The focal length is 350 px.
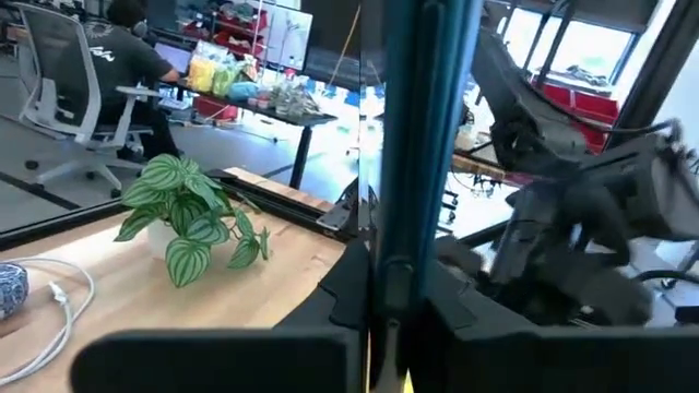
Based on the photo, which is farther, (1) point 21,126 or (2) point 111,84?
(1) point 21,126

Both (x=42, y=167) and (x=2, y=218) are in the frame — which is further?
(x=42, y=167)

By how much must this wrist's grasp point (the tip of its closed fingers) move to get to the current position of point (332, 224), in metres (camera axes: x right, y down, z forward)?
(-0.052, 0.032, 0.647)

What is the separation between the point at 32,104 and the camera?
207.9 centimetres

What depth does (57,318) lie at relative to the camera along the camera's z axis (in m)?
0.390

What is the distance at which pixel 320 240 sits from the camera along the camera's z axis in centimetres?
73.0

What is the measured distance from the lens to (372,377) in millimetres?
80

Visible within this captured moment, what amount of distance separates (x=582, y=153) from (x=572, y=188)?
0.058 m

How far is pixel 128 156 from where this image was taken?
95.91 inches

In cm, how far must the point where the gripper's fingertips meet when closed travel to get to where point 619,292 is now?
22.3

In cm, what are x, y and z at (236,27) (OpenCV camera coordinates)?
(-138.8, -206.8, 421.1)

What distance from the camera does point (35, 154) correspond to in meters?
2.394

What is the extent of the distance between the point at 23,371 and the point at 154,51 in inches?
93.26

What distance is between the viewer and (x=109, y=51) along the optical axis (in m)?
2.025

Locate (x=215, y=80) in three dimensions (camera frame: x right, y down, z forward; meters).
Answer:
(-0.830, -0.729, 2.138)

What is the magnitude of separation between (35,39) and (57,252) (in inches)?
90.52

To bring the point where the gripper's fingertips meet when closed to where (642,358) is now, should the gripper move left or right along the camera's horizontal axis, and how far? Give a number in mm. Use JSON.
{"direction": "right", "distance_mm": 19}

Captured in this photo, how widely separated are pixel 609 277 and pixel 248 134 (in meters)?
4.197

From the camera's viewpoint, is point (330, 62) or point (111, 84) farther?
point (330, 62)

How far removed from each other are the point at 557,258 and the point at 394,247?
26.4cm

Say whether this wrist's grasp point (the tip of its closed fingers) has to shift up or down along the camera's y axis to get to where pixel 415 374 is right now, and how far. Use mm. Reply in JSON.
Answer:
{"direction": "down", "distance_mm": 21}

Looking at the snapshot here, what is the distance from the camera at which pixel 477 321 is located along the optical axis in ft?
0.201

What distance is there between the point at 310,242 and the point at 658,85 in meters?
0.642

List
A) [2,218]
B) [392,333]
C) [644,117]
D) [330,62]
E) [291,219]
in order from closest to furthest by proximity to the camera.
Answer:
[392,333] → [644,117] → [291,219] → [2,218] → [330,62]

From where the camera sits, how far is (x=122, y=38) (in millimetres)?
2074

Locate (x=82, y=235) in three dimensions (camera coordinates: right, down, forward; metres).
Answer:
(-0.413, 0.054, 0.535)

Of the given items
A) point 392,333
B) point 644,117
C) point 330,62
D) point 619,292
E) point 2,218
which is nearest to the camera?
point 392,333
